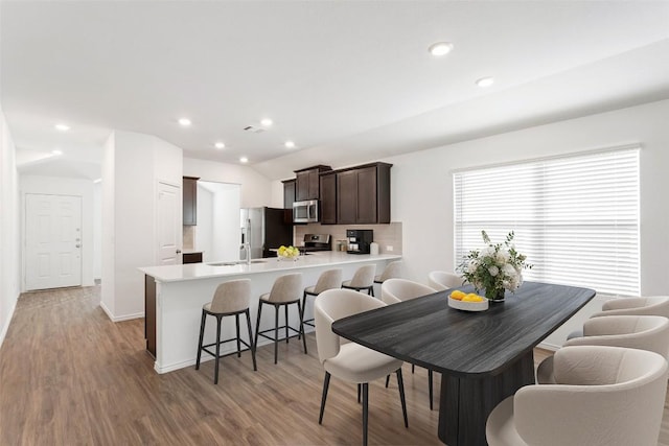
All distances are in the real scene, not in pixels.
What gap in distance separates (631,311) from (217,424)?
2950mm

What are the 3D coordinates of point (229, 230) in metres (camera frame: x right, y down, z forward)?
(-2.63, 0.18, 8.23)

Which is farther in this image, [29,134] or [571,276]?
[29,134]

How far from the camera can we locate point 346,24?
2180 mm

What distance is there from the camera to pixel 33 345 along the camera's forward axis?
380 centimetres

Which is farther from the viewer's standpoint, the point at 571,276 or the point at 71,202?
the point at 71,202

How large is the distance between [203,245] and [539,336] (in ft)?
27.3

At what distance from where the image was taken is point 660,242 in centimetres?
312

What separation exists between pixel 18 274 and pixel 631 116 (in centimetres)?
955

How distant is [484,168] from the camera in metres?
4.39

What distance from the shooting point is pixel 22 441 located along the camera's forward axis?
212 cm

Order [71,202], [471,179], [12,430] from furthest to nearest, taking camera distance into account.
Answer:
1. [71,202]
2. [471,179]
3. [12,430]

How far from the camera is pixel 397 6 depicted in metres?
2.00

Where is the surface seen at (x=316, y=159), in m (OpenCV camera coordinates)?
(-0.34, -1.20, 6.17)

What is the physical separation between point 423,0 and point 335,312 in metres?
2.09

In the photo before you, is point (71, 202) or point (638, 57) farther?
point (71, 202)

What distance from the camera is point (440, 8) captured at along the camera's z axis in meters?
2.01

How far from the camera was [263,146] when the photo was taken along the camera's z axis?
5.67 meters

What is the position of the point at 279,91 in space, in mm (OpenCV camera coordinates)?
(-549, -1316, 3289)

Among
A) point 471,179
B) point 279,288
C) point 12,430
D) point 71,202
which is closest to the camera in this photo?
point 12,430

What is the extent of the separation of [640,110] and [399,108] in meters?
2.31

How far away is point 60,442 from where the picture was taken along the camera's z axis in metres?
2.11

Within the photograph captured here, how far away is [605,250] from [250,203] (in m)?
6.22
